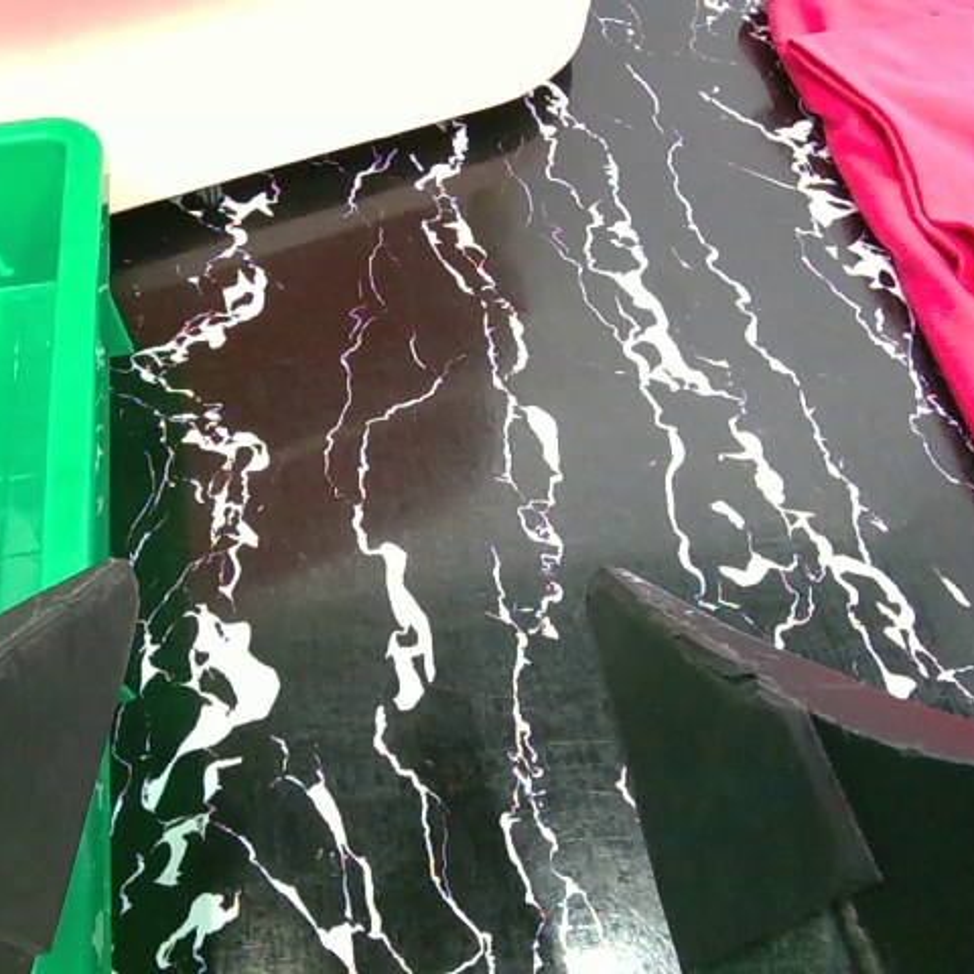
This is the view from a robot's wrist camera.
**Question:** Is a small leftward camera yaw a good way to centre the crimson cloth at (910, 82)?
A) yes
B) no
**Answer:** B)

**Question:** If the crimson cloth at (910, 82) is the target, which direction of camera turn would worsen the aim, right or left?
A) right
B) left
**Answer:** B)

